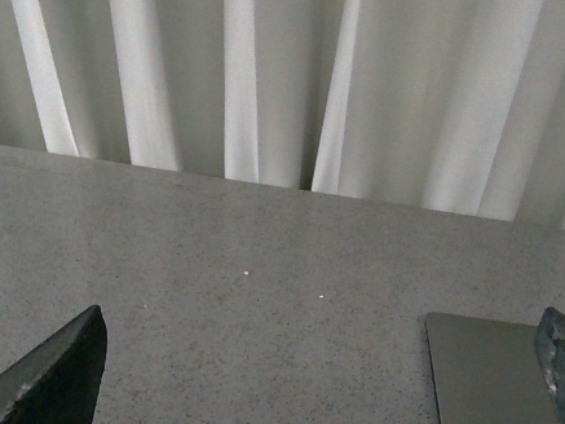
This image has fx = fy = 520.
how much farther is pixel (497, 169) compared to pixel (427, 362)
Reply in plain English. 19.0 centimetres more distance.
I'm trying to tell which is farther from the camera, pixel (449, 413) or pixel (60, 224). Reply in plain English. Pixel (60, 224) is the more distant one.
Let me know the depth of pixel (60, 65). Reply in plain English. Roughly 68.2 centimetres.
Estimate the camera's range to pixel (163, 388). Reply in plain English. Its depth is about 41.8 centimetres.
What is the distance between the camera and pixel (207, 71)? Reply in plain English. It's about 68.0 centimetres away.
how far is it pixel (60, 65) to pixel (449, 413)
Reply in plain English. It's about 62.2 centimetres.
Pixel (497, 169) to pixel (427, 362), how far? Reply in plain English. That's roughly 30.1 centimetres.
